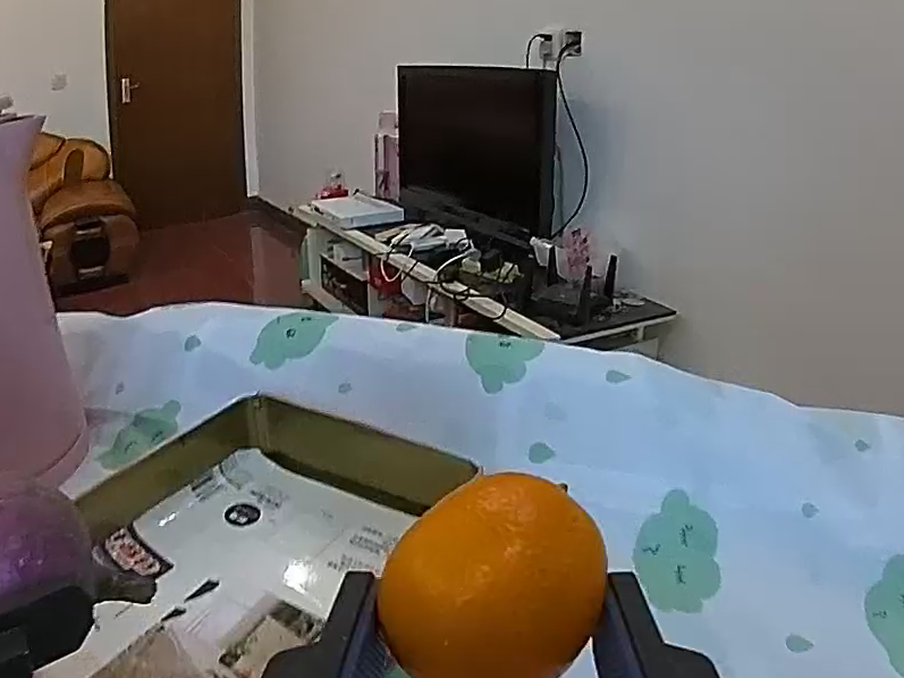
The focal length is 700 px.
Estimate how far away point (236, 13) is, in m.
3.684
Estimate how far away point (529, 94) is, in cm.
165.5
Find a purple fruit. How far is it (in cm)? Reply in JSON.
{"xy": [7, 540], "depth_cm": 13.1}
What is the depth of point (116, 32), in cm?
331.9
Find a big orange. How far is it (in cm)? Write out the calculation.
Location: (491, 585)
Edges: (411, 674), (580, 505)
Size in the image = √((580 − 411)² + (674 − 505)²) = 239 px
Actual size ≈ 3.8 cm
Depth = focal length × actual size / size in the image = 700 × 3.8 / 239 = 11.1 cm
